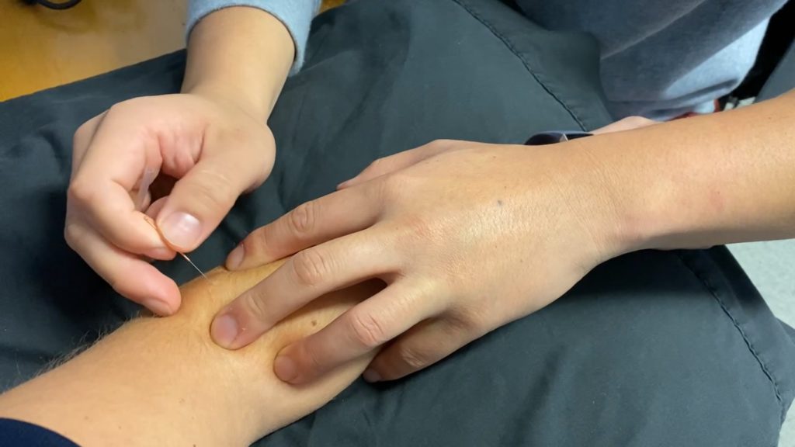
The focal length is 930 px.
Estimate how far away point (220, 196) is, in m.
0.40
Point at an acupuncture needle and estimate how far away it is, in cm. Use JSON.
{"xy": [180, 253], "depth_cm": 39.0}
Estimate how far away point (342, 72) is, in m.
0.50
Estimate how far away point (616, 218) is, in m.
0.40
